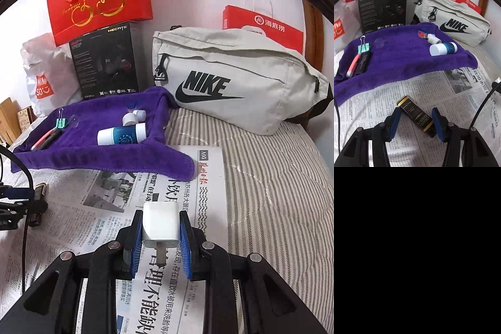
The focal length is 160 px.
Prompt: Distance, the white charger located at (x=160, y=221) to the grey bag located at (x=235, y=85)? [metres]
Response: 0.26 m

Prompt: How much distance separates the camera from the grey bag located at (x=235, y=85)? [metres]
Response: 0.23 m

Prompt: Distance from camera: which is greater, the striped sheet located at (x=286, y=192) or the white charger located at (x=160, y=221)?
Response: The striped sheet

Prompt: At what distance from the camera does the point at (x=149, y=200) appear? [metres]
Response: 0.18 m

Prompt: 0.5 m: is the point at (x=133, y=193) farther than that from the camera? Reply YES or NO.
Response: NO

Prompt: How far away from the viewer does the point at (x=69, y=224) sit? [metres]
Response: 0.16 m

